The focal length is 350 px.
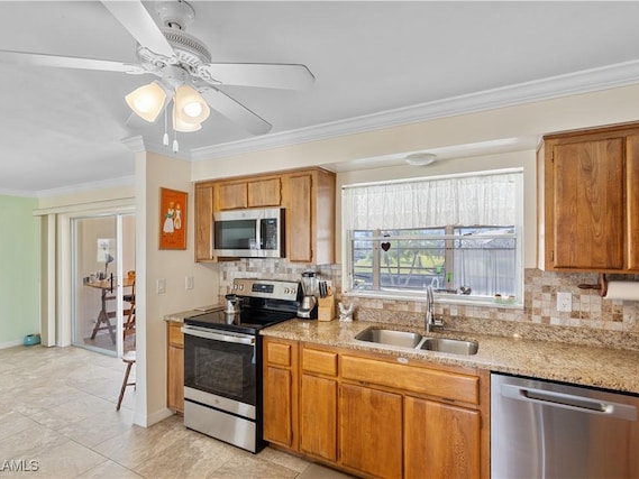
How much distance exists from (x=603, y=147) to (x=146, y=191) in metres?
3.11

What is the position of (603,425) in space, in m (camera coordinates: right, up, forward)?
(1.31, -0.86, 1.61)

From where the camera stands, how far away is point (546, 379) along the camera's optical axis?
66.9 inches

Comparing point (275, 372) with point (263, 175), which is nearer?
point (275, 372)

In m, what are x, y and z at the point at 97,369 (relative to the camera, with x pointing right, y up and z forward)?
(-2.74, -1.61, 4.30)

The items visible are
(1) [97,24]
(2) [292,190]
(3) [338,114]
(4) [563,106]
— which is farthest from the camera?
(2) [292,190]

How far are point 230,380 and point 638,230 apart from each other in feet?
8.79

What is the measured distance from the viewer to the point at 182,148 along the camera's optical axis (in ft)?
10.2

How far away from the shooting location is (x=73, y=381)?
3891 millimetres

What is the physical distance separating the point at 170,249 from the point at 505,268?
2699mm

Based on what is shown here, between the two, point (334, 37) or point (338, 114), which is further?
point (338, 114)

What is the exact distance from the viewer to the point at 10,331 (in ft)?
17.1

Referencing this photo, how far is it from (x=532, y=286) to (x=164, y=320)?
2855mm

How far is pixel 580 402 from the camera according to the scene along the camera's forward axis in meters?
1.65

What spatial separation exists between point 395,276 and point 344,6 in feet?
6.72

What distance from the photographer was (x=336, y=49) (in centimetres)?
159

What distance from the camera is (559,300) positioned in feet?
7.19

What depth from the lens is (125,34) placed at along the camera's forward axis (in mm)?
1442

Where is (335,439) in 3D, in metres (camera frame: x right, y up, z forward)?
(0.10, -1.29, 2.25)

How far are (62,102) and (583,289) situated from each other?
11.1 ft

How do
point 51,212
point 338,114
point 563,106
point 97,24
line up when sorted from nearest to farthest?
point 97,24 → point 563,106 → point 338,114 → point 51,212

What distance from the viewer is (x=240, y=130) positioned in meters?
2.68

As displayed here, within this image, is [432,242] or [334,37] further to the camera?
[432,242]
